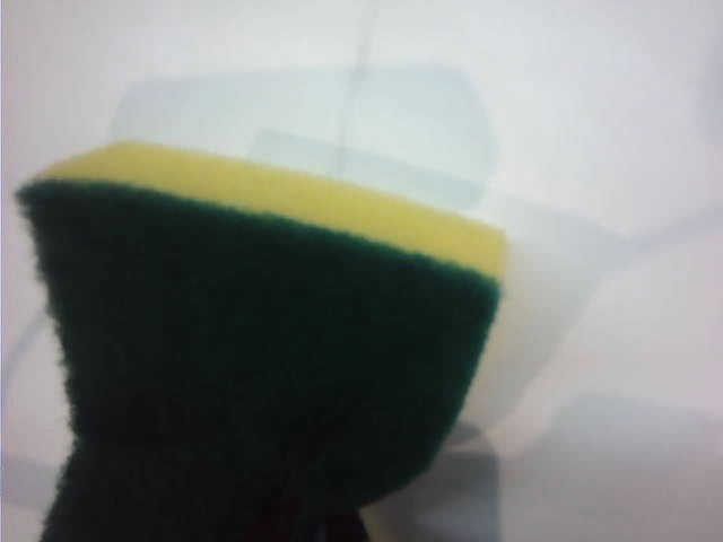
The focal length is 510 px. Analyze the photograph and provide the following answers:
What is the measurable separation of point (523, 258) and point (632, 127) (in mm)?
28

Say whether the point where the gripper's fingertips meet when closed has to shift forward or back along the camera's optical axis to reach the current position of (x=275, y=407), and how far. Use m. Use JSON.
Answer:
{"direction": "back", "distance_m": 0.019}

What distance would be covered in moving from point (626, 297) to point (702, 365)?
16 mm

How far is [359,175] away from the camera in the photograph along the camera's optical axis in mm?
101

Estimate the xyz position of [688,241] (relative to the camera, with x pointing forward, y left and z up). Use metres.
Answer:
(0.084, -0.052, 0.005)

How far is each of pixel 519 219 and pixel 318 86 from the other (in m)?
0.048

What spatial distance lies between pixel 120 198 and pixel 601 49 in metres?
0.081

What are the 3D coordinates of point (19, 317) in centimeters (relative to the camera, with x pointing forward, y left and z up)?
(13.4, 9.0, -1.3)

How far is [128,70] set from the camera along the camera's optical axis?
118 mm

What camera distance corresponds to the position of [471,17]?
0.093 meters

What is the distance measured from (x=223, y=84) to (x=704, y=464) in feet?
0.379

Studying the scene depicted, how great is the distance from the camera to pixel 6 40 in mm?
130

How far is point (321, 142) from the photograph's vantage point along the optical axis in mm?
104

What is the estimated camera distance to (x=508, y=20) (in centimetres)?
9.1

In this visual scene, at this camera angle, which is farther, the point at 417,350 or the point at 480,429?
the point at 480,429

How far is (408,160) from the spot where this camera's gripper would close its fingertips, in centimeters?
6.0

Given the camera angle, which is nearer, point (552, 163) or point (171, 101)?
point (552, 163)

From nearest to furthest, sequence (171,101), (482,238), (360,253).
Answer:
(360,253), (482,238), (171,101)

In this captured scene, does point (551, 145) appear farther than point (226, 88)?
No

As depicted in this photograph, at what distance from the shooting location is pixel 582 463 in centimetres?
9.1

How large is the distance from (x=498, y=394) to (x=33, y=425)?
0.391 feet

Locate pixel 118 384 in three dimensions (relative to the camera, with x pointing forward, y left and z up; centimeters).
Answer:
(8.2, 4.0, -1.8)

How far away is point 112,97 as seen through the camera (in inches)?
4.72

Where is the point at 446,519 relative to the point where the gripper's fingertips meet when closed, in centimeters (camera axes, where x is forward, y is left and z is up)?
(0.4, -2.4, -1.1)

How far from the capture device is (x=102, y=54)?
0.394 feet

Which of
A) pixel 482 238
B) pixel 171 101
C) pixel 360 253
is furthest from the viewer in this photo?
pixel 171 101

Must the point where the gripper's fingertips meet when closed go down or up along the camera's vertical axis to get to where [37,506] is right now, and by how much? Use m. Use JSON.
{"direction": "down", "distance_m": 0.025}
